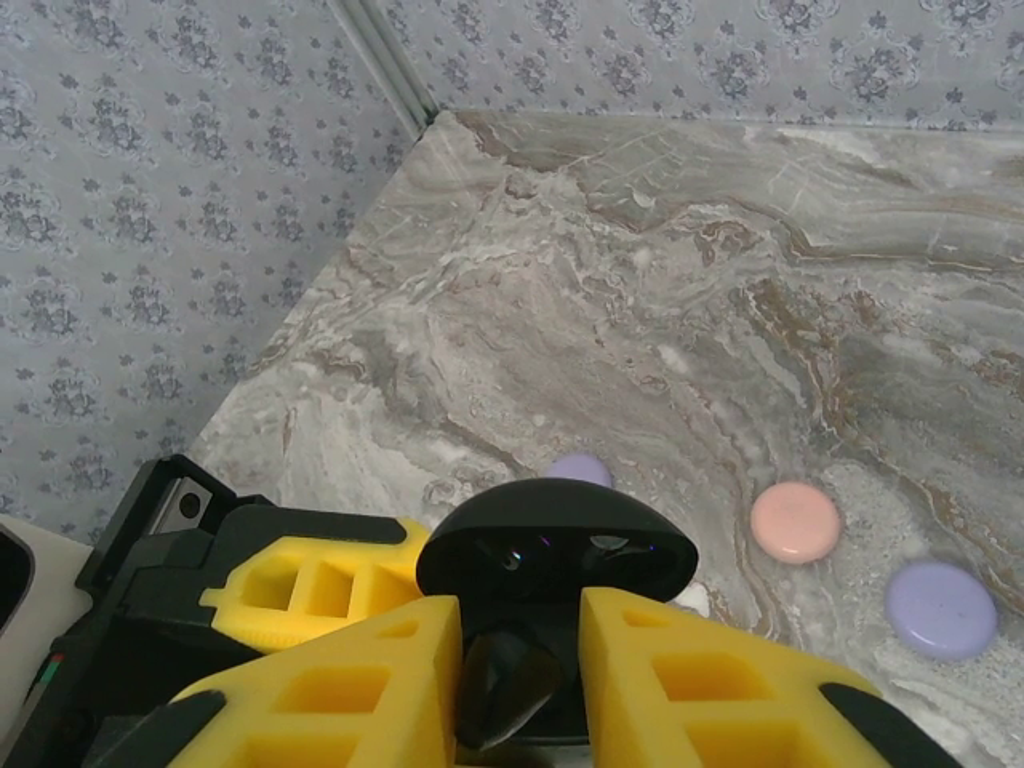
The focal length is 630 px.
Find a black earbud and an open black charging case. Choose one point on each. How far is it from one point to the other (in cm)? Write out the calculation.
Black earbud: pixel (506, 684), depth ~ 8.3 cm
Open black charging case: pixel (559, 544), depth ~ 10.1 cm
Difference in the image plane ~ 1.6 cm
Depth difference = 10.1 - 8.3 = 1.8 cm
Straight-line distance = sqrt(difference in the image plane**2 + depth difference**2) = sqrt(1.6**2 + 1.8**2) = 2.4 cm
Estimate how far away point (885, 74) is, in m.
0.496
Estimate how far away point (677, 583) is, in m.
0.109
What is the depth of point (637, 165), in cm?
60.7
